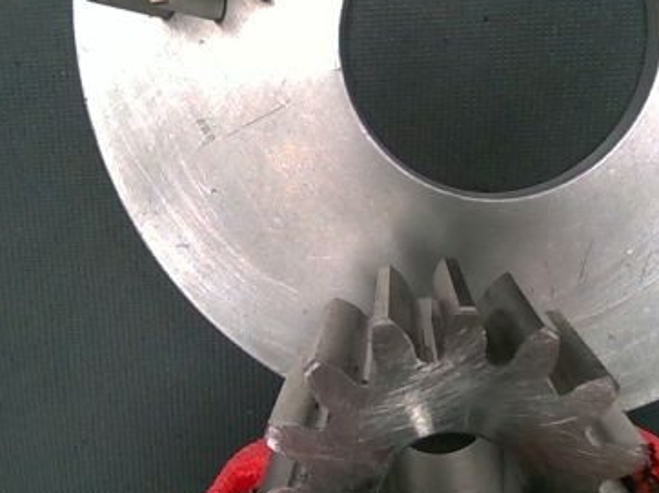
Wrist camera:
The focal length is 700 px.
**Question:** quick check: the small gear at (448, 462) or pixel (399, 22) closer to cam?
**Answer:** The small gear at (448, 462) sits closer.

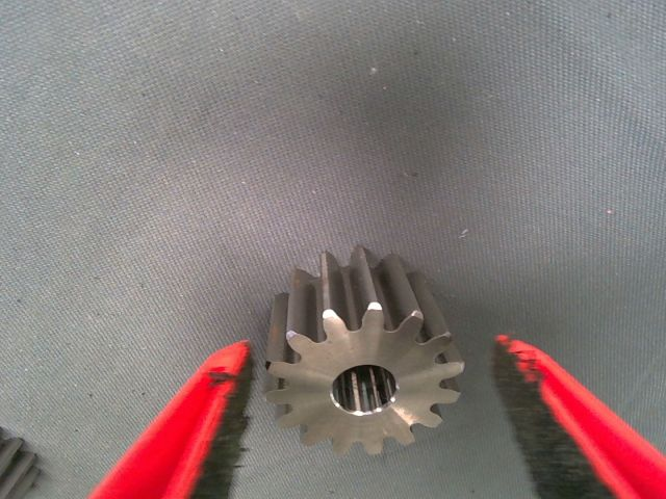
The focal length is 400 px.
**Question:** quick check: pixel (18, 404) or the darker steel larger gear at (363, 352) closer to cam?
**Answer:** The darker steel larger gear at (363, 352) sits closer.

